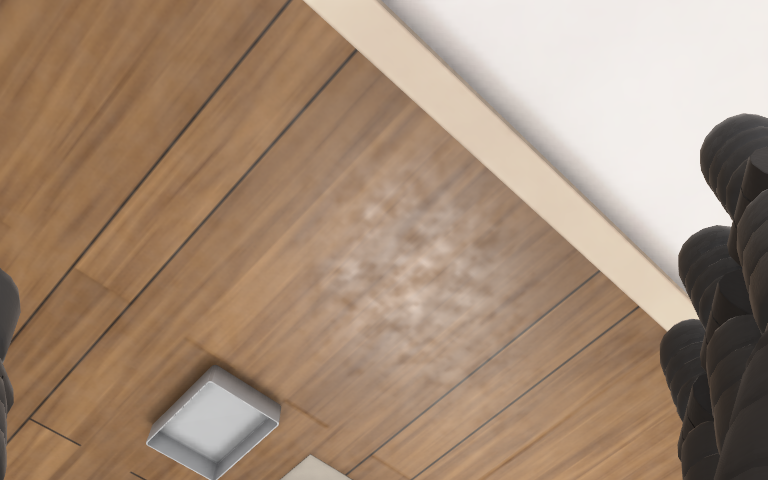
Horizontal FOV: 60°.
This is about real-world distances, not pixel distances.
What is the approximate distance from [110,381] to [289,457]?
47.3 cm

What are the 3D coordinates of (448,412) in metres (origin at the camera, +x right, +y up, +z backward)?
(0.157, -0.420, -1.636)

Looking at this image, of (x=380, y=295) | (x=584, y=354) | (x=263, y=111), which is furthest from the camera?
(x=584, y=354)

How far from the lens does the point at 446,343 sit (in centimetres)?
153.2

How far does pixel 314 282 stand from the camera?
144.0 cm

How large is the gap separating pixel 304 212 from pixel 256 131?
191 millimetres

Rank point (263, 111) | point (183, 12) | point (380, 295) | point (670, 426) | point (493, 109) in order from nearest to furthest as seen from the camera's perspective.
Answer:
point (493, 109) → point (183, 12) → point (263, 111) → point (380, 295) → point (670, 426)

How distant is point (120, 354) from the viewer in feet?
4.985

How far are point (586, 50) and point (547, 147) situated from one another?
0.047m

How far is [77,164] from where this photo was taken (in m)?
1.292

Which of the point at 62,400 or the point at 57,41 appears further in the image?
the point at 62,400

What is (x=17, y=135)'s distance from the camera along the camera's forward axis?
4.136ft

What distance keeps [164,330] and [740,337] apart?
150.1 cm

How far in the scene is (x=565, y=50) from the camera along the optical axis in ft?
0.966

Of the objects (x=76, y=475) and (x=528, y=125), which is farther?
(x=76, y=475)

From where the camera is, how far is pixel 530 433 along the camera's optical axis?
1679 millimetres

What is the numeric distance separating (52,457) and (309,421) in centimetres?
65.1

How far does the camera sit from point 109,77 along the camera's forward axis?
1212 mm

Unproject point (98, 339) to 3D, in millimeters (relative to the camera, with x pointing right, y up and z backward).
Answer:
(-636, -222, -1497)

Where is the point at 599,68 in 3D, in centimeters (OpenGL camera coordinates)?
(9.6, 7.6, -29.9)

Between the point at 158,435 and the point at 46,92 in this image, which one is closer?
the point at 46,92

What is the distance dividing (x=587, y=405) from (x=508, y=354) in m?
0.265

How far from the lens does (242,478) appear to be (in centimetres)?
172.6
